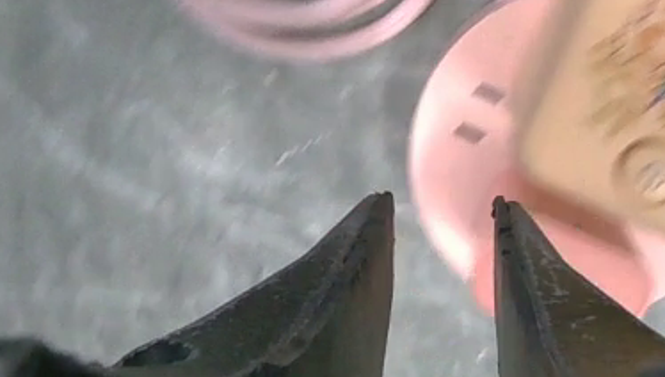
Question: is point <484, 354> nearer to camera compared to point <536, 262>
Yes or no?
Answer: no

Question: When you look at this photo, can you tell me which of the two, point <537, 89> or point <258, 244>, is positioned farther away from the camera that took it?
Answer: point <258, 244>

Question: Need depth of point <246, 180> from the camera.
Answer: 266 millimeters

